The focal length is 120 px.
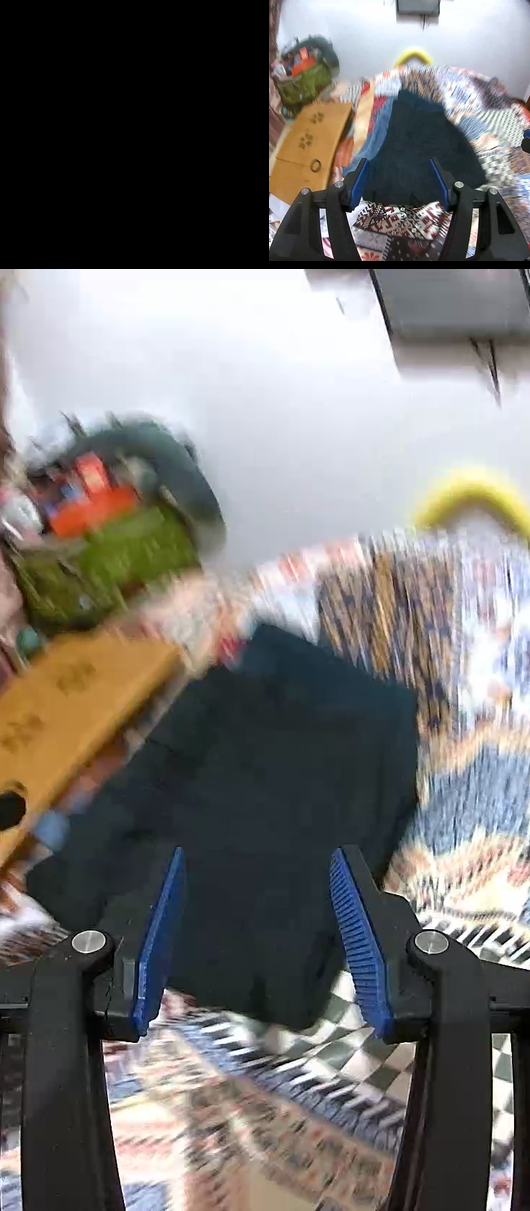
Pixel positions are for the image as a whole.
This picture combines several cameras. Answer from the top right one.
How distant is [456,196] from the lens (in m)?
0.066

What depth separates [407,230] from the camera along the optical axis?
19.7cm

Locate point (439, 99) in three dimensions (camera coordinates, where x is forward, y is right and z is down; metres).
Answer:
(0.495, 0.168, -0.132)

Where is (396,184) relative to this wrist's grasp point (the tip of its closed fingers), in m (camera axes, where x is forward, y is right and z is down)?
(0.124, -0.006, 0.087)

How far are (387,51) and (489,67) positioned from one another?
1.282m

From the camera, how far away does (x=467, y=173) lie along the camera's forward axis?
240 mm

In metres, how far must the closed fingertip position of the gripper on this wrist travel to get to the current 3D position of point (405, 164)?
0.162

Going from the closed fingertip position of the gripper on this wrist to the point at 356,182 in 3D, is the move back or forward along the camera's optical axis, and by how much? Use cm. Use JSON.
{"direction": "back", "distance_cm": 5.3}

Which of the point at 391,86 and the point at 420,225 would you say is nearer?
the point at 420,225

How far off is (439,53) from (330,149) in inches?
52.47

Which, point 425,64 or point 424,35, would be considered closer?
point 424,35

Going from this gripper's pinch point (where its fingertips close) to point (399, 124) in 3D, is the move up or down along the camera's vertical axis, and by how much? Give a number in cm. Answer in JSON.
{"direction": "up", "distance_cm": 5.0}

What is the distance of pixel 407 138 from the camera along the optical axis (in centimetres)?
32.4

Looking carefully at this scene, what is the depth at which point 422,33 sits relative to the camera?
3.090 feet

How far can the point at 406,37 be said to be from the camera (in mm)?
989

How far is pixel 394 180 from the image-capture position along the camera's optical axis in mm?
259

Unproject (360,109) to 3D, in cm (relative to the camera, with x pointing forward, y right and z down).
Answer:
(50.1, -16.7, -9.1)

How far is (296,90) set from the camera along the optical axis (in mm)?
884

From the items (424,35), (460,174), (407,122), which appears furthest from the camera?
(424,35)

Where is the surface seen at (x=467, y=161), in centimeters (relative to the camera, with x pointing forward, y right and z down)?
(26.6, 16.9, 7.5)

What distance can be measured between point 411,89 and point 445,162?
13.27 inches

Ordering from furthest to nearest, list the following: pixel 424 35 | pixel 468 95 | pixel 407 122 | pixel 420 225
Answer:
pixel 424 35 > pixel 468 95 > pixel 407 122 > pixel 420 225

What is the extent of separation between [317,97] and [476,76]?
40.56 inches

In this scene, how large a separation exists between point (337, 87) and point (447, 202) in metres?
0.872

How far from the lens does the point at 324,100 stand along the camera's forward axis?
0.643 m

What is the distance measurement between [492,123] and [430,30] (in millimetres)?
1124

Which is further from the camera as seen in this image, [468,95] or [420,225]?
[468,95]
